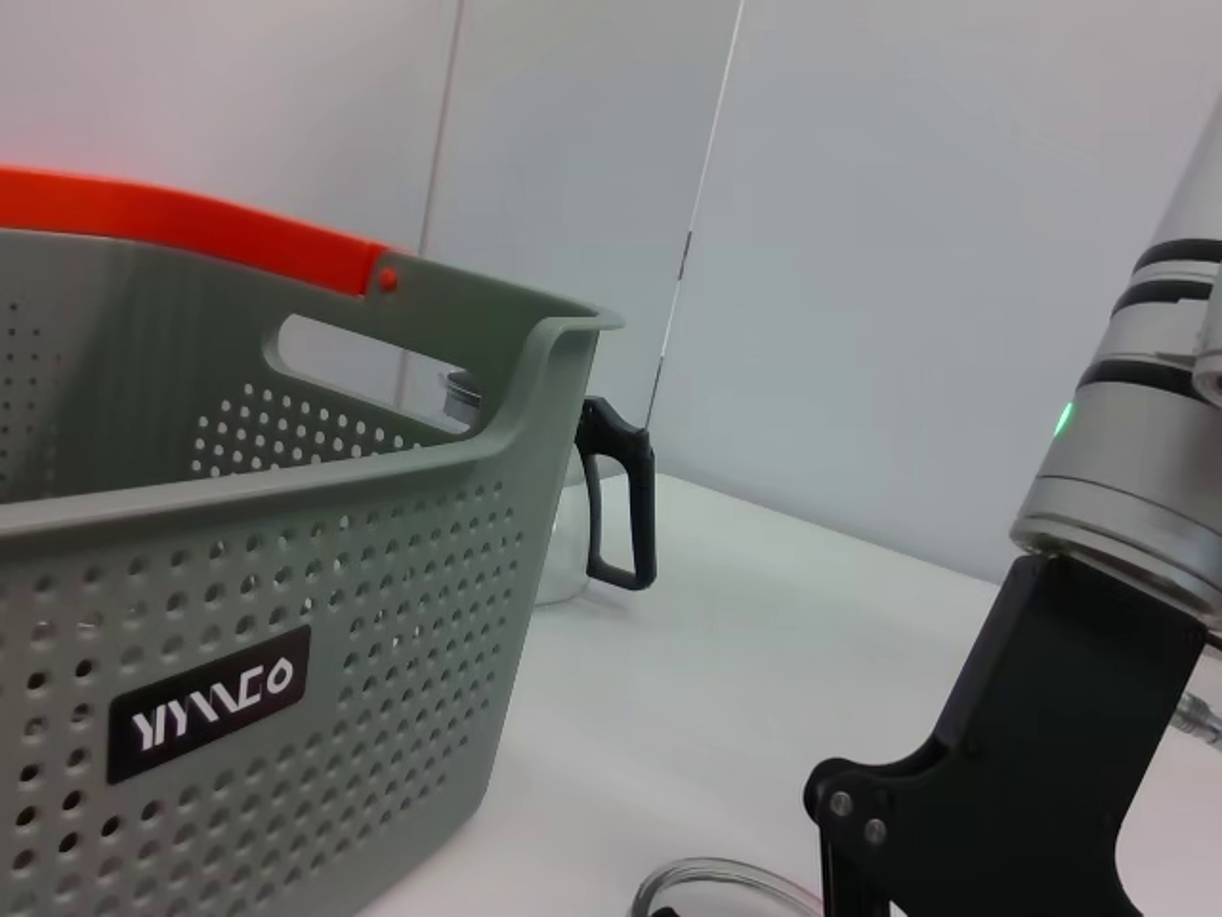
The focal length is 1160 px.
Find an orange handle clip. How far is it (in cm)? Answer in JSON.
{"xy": [193, 213], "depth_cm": 50.4}
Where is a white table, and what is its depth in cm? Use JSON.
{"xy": [766, 667], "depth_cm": 64.6}
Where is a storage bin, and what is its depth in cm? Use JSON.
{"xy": [289, 631], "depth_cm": 28.8}
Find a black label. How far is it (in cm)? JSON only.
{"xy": [212, 711], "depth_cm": 27.3}
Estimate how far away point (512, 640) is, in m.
0.403
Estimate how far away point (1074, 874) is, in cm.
28.1
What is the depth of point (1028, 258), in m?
0.885
